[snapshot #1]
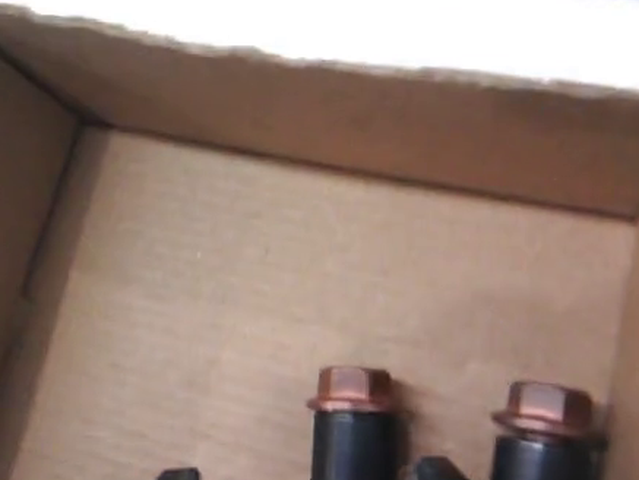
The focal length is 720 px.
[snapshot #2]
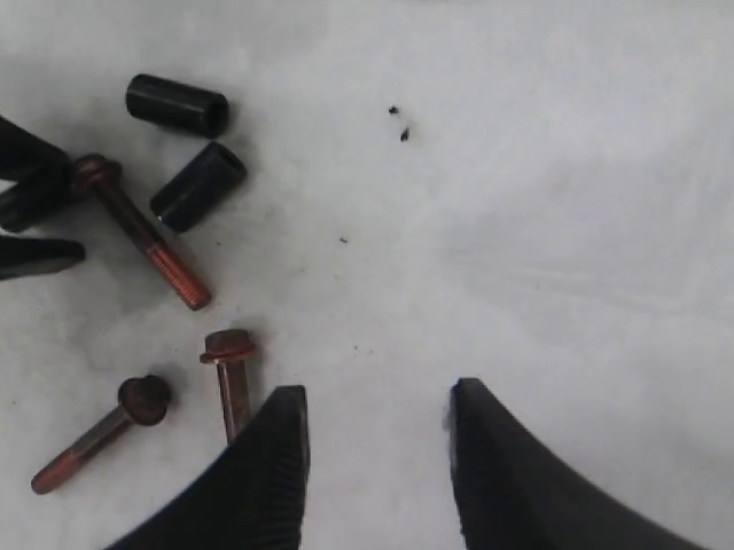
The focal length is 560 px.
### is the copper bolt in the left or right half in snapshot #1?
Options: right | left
right

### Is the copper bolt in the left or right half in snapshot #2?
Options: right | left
left

